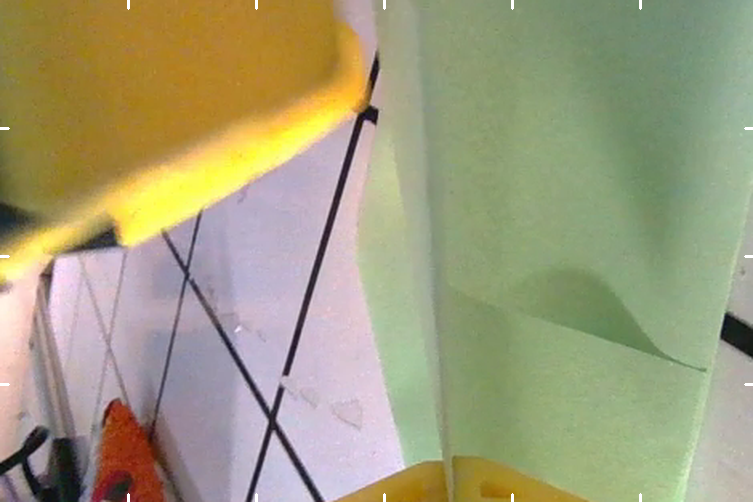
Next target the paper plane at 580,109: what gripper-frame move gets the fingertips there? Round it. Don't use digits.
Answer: two centimetres right / five centimetres up / four centimetres forward
